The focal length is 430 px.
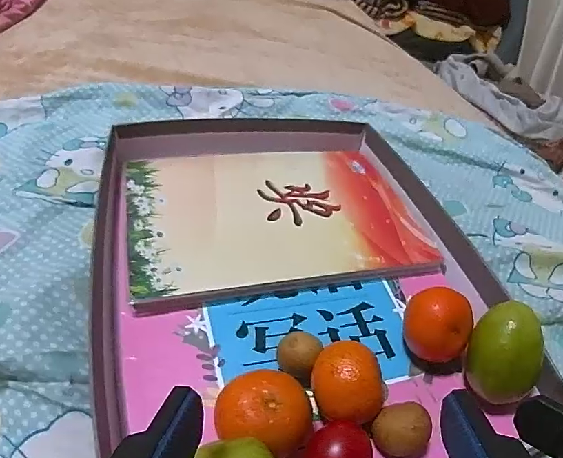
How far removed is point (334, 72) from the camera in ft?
1.944

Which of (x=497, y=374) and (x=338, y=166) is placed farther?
(x=338, y=166)

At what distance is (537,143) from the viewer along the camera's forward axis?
1.150 m

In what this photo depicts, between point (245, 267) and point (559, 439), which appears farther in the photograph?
point (245, 267)

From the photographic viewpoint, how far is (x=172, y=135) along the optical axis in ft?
1.077

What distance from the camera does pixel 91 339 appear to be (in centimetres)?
16.9

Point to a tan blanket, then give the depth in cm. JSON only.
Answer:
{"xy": [211, 32], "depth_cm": 65.5}

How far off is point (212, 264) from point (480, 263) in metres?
0.168

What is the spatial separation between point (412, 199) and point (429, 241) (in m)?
0.044

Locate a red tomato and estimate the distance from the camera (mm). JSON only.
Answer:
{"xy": [338, 456], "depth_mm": 148}

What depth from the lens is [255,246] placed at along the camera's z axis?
25.7 cm

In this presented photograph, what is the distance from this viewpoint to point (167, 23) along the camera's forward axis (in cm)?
68.5

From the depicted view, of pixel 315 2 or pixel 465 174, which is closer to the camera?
pixel 465 174

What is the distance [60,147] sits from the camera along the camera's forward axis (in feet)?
1.073

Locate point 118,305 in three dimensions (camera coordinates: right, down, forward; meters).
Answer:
(-0.090, 0.040, 0.218)

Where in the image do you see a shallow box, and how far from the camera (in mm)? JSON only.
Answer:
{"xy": [100, 294], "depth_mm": 201}

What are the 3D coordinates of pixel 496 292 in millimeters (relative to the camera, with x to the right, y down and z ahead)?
(132, 37, 235)

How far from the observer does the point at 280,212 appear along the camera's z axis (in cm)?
28.5

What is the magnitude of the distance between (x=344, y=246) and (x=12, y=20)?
86.2 centimetres

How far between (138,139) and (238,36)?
0.425m
